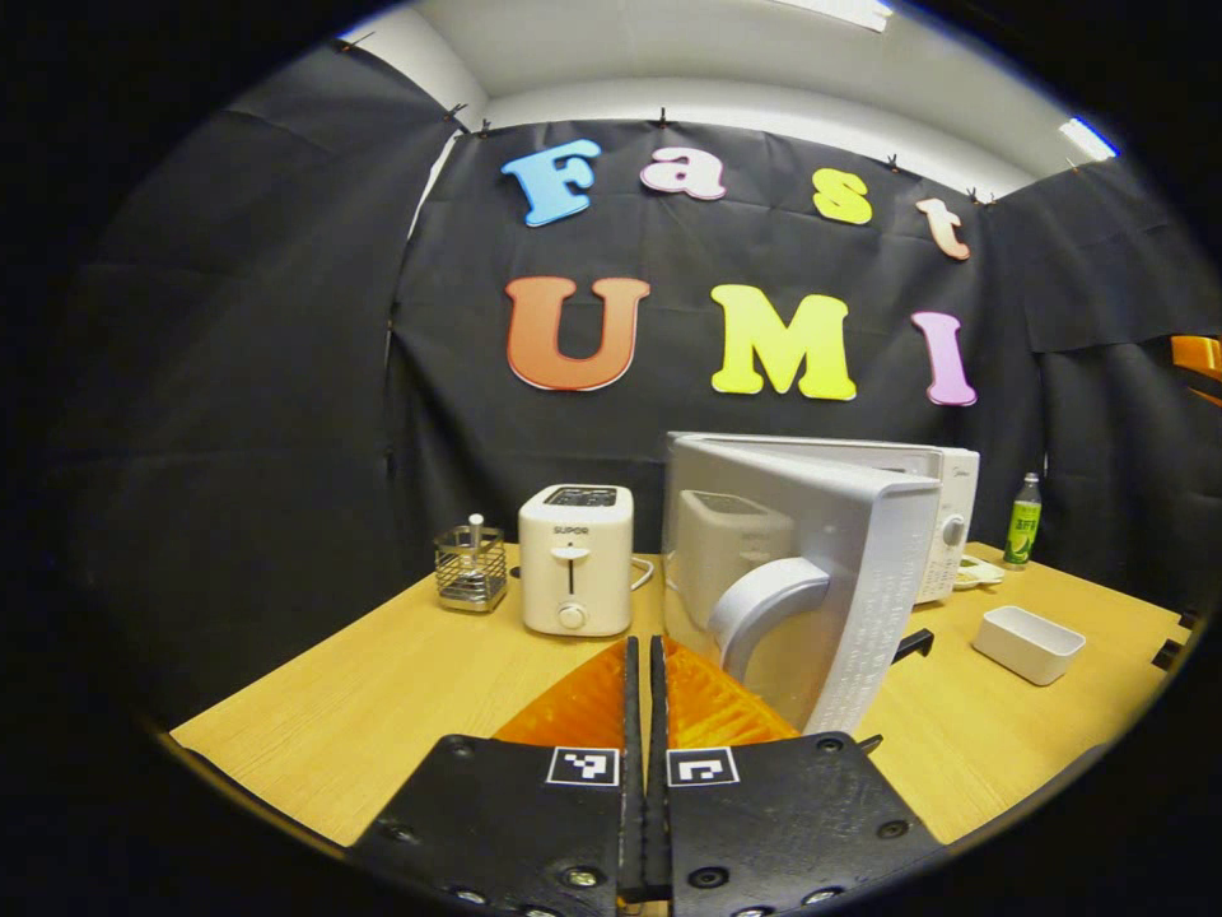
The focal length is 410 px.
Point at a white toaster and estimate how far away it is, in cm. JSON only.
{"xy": [575, 520], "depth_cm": 41.2}
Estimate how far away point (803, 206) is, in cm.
86.1
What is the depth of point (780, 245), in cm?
86.9
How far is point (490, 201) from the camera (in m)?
0.800
